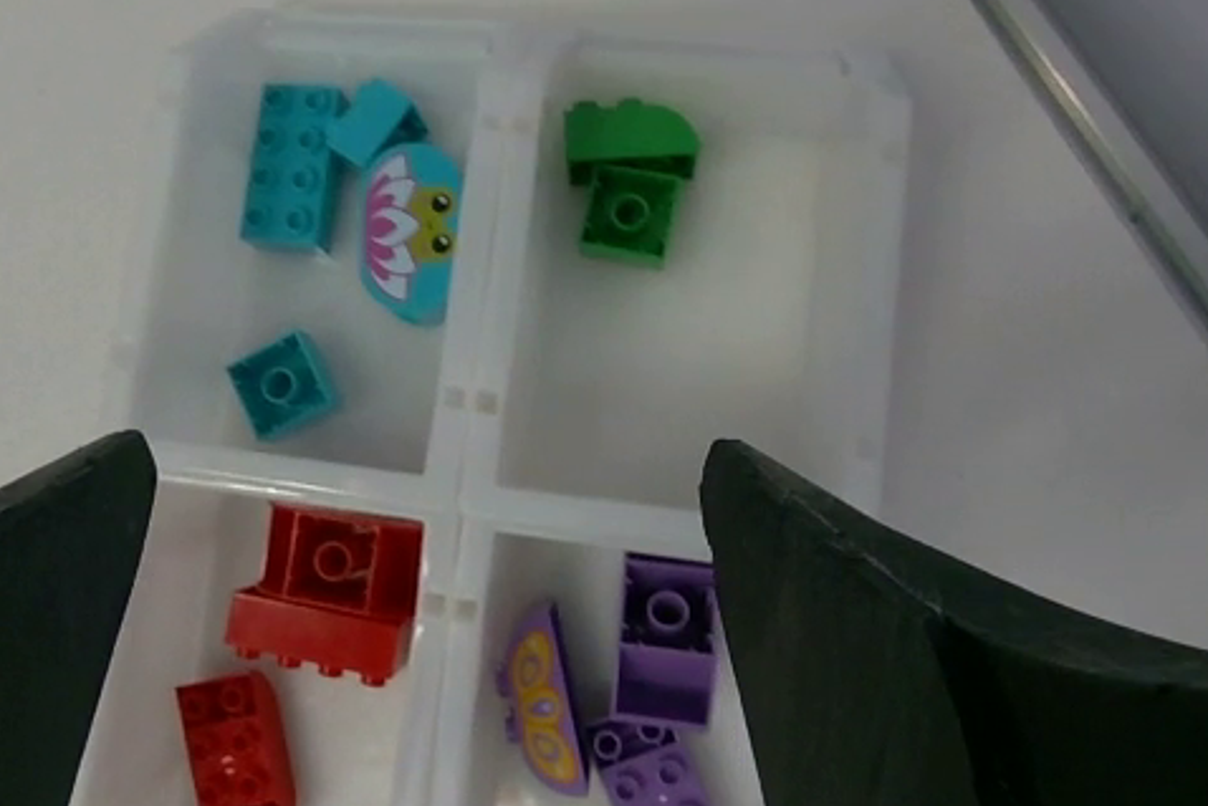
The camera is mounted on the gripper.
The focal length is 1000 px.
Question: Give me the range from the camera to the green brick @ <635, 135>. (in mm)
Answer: about 351mm

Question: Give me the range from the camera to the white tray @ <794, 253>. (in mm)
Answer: about 369mm

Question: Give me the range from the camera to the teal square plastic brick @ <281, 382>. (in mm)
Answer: about 378mm

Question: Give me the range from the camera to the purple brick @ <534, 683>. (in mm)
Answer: about 337mm

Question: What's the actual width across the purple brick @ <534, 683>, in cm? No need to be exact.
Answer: about 2cm

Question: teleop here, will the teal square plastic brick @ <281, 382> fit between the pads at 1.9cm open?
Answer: no

